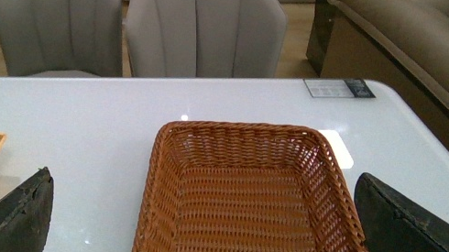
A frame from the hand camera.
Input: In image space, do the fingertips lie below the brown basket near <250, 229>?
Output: no
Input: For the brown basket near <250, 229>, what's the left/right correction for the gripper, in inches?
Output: right by 3.5 in
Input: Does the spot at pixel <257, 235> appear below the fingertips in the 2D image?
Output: yes
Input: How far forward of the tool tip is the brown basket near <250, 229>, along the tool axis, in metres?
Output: about 0.249 m
